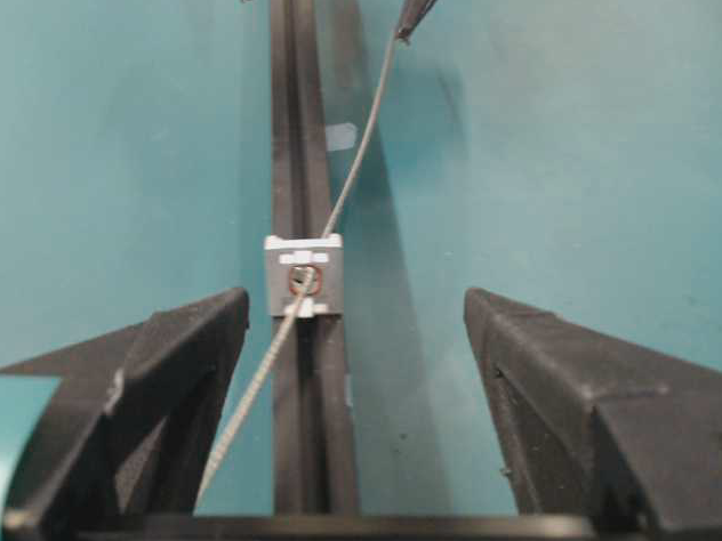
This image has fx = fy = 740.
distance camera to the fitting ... 19.1 centimeters
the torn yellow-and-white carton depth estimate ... Torn yellow-and-white carton not found
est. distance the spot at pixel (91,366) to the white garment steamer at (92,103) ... No white garment steamer in this image
